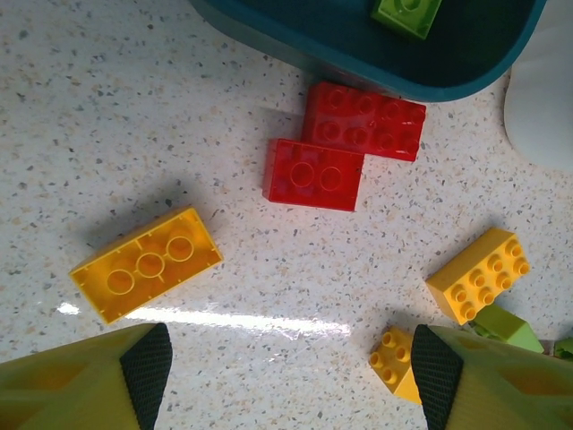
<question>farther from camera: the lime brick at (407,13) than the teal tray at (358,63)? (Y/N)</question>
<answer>Y</answer>
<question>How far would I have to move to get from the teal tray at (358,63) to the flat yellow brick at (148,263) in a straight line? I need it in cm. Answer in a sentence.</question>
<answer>A string stretched from the teal tray at (358,63) to the flat yellow brick at (148,263) would measure 12.9cm.</answer>
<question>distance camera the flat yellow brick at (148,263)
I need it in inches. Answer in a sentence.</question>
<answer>The range from the camera to the flat yellow brick at (148,263) is 6.6in.</answer>
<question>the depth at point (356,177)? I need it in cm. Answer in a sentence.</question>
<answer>Looking through the camera, point (356,177) is about 18.6cm away.</answer>
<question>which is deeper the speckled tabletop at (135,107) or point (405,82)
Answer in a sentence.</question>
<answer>As for the speckled tabletop at (135,107) and point (405,82), the farther away is the speckled tabletop at (135,107).</answer>
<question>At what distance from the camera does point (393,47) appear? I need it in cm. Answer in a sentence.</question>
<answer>Point (393,47) sits 19.3cm from the camera.</answer>
